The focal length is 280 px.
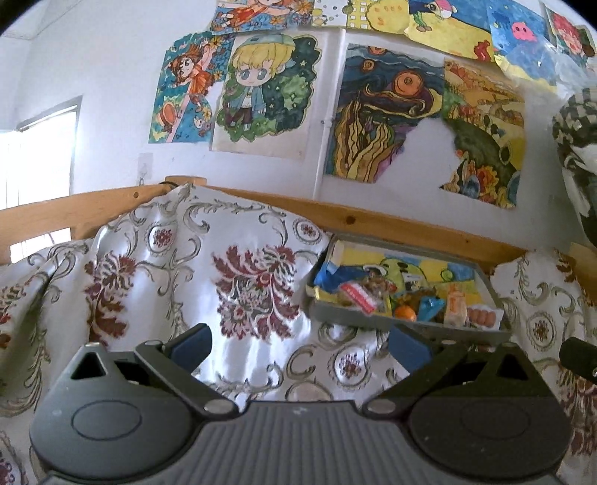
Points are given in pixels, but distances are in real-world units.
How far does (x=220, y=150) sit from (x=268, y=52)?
0.308m

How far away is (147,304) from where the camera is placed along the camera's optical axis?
1.041 feet

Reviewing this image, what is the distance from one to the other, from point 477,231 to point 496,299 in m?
0.239

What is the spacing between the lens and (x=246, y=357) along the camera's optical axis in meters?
0.333

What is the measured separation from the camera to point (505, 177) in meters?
0.555

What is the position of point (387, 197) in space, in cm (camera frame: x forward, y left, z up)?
(63.9, -21.1, 15.1)

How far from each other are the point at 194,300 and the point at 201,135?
55.0cm

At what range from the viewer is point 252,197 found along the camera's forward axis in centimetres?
63.3

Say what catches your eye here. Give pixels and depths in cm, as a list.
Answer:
- sausage pack [482,318]: 38.5 cm
- shallow grey tray [351,314]: 40.4 cm
- flowered cloth [168,284]: 34.6 cm
- small orange ball [406,312]: 39.4 cm
- wooden rail [373,220]: 59.6 cm
- blue wrapper [430,307]: 41.1 cm

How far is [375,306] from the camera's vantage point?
0.399m

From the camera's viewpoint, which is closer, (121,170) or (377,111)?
(377,111)

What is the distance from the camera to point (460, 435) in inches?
1.69

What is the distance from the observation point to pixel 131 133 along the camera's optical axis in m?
0.719

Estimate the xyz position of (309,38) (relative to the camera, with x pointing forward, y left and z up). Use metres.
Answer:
(0.556, -0.021, 0.577)

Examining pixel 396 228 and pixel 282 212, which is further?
pixel 396 228

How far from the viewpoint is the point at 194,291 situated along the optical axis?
13.07 inches

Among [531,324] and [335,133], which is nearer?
[531,324]

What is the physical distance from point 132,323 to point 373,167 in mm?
590
